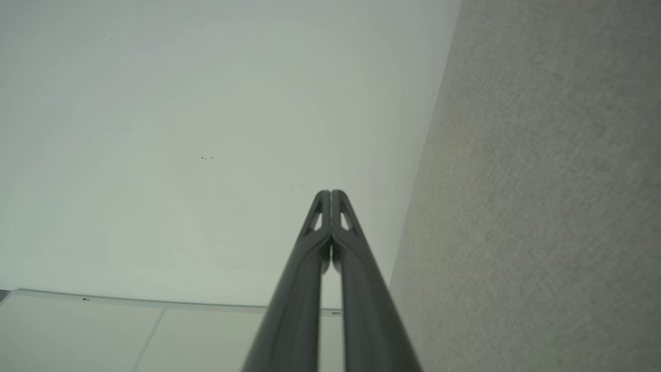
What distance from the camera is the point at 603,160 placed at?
12.1 cm

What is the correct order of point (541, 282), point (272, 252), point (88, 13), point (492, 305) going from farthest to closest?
1. point (272, 252)
2. point (88, 13)
3. point (492, 305)
4. point (541, 282)

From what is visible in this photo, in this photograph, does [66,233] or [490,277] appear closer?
[490,277]

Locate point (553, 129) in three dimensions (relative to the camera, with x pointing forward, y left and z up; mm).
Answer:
(151, -140, 34)

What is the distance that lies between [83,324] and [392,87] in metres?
1.132

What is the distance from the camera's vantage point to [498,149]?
20.3cm

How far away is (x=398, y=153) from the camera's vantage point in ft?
2.053

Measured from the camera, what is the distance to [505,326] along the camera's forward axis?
0.631 ft

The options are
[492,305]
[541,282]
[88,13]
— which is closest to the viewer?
[541,282]

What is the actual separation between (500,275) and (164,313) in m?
0.979

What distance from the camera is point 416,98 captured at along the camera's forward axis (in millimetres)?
547

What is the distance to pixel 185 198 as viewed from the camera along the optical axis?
0.679 metres

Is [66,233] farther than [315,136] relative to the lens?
Yes

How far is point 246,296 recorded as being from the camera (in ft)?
2.933

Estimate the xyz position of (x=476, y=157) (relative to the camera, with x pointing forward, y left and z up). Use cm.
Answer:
(23.5, -13.9, 2.5)

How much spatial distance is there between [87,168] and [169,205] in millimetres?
235

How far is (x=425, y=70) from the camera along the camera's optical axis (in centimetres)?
51.2

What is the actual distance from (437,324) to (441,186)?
0.577 ft

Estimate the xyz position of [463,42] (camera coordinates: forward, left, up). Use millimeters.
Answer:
(268, -146, 153)

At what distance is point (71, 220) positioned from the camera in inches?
29.95

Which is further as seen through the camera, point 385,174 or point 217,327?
point 217,327

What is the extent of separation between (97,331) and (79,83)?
0.720 meters

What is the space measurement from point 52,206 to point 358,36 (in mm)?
1006
